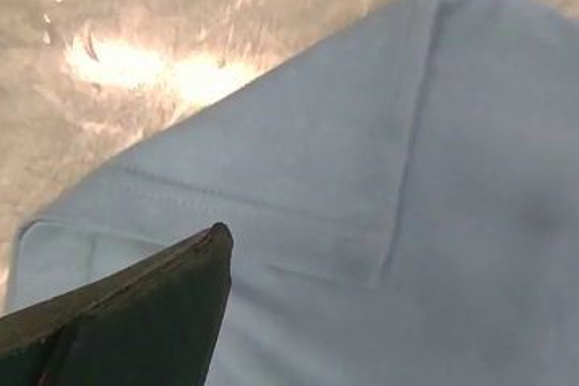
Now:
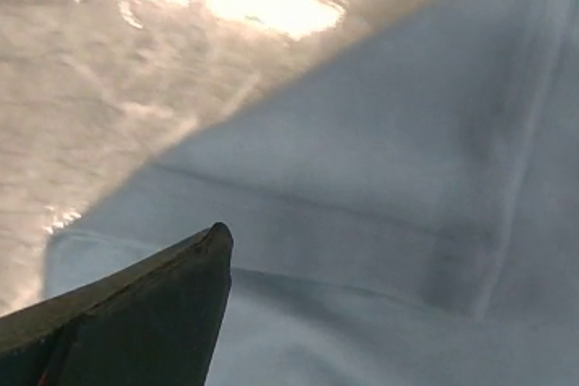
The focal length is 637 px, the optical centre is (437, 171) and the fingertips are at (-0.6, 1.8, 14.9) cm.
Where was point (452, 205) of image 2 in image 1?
[348, 197]
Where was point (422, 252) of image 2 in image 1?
[325, 235]
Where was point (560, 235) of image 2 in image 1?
[439, 220]
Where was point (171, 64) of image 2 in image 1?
[121, 90]
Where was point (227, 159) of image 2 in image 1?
[166, 164]
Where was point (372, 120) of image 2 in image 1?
[282, 131]
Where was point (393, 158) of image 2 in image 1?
[300, 160]
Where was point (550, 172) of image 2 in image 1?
[427, 168]
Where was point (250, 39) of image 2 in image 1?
[184, 70]
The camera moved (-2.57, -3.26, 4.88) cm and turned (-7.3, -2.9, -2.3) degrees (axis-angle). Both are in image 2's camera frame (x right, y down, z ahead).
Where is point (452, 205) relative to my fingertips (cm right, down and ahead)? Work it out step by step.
Match in image 1: (348, 197)
Lens distortion: small
Without the rotation = (348, 197) rotated by (7.3, 2.9, 2.3) degrees = (381, 113)
Shift in y = 113 - 205 = -92 px
Pixels from centre = 113 - 171 = -58 px
Depth = (focal length * move down - pixels from centre * move ahead) / shift = (637 * (-3.26) - (-58) * 4.88) / (-92) = (-2076.62 - (-283.04)) / (-92) = -1793.58 / (-92) = 19.5 cm
Right of the camera = (x - centre x) * depth / focal length = (452 - 437) * 19.5 / 637 = 0.5 cm
Down from the camera = (y - centre y) * depth / focal length = (205 - 171) * 19.5 / 637 = 1.0 cm
From the fingertips = (right, down, depth) - fingertips = (0.5, 1.0, 19.5) - (-0.6, 1.8, 14.9) = (1.1, -0.8, 4.6) cm
Is that point where the fingertips would close? no
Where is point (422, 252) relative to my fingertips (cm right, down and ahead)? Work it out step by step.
Match in image 1: (325, 235)
Lens distortion: small
Without the rotation = (325, 235) rotated by (7.3, 2.9, 2.3) degrees = (358, 150)
Shift in y = 150 - 252 = -102 px
Pixels from centre = 150 - 171 = -21 px
Depth = (focal length * move down - pixels from centre * move ahead) / shift = (637 * (-3.26) - (-21) * 4.88) / (-102) = (-2076.62 - (-102.48)) / (-102) = -1974.14 / (-102) = 19.4 cm
Right of the camera = (x - centre x) * depth / focal length = (422 - 437) * 19.4 / 637 = -0.5 cm
Down from the camera = (y - centre y) * depth / focal length = (252 - 171) * 19.4 / 637 = 2.5 cm
From the fingertips = (right, down, depth) - fingertips = (-0.5, 2.5, 19.4) - (-0.6, 1.8, 14.9) = (0.1, 0.7, 4.5) cm
Is that point where the fingertips would close? no
